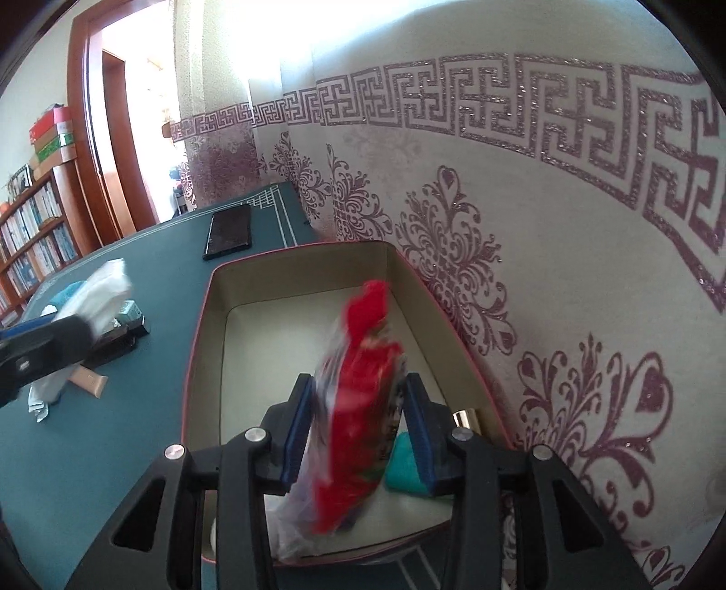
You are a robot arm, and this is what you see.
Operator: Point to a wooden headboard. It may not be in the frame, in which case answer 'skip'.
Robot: skip
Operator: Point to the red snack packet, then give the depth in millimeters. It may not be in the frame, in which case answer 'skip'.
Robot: 359,400, 96 mm
